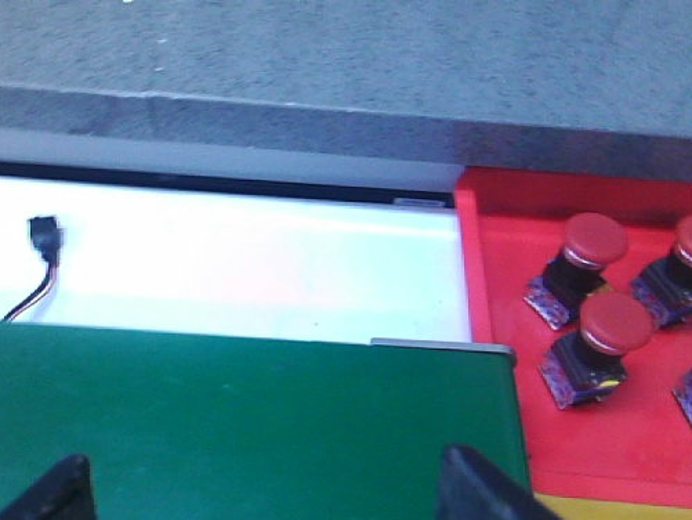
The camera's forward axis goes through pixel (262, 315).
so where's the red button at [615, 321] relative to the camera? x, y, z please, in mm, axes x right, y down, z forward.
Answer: (191, 3, 371)
